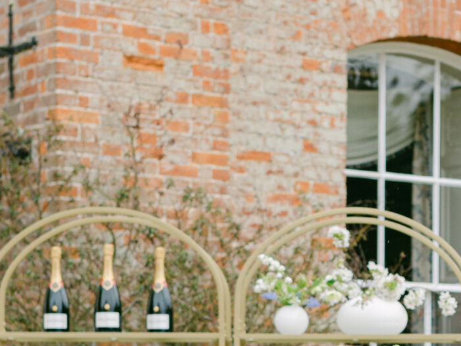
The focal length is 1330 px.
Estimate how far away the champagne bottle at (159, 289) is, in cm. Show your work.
Edge pixels: (158, 245), (158, 331)
Actual size ≈ 29.9 cm
Apparent size = 331 - 245 = 86 px
Distance from the camera = focal length · actual size / apparent size = 1330 · 29.9 / 86 = 462.4 cm
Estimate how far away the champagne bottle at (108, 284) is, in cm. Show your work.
Edge pixels: (108, 243), (107, 330)
Actual size ≈ 30.1 cm
Apparent size = √((108 - 107)² + (330 - 243)²) = 87 px
Distance from the camera = focal length · actual size / apparent size = 1330 · 30.1 / 87 = 460.1 cm
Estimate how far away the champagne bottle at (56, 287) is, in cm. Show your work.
Edge pixels: (56, 245), (56, 331)
Actual size ≈ 28.7 cm
Apparent size = 331 - 245 = 86 px
Distance from the camera = focal length · actual size / apparent size = 1330 · 28.7 / 86 = 443.8 cm
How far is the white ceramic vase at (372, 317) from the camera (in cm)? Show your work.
Edge pixels: (336, 324), (407, 312)
Actual size ≈ 24.4 cm
Apparent size = √((407 - 336)² + (324 - 312)²) = 72 px
Distance from the camera = focal length · actual size / apparent size = 1330 · 24.4 / 72 = 450.7 cm
